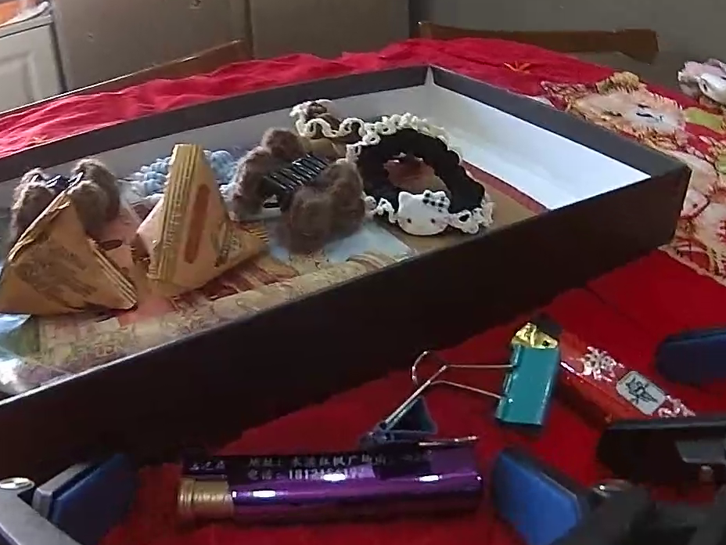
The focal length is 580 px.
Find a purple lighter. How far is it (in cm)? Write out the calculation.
Location: (393, 477)
Edge pixels: (327, 453), (332, 519)
Span in pixels = √((332 − 327)² + (519 − 453)²) = 66 px
Actual span ≈ 1.8 cm
Depth = focal length × actual span / span in pixels = 580 × 1.8 / 66 = 15.8 cm
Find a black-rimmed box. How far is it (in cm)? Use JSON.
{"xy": [597, 198], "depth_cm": 20.4}
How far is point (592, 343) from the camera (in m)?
0.199
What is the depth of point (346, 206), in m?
0.250
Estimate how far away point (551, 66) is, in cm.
53.2
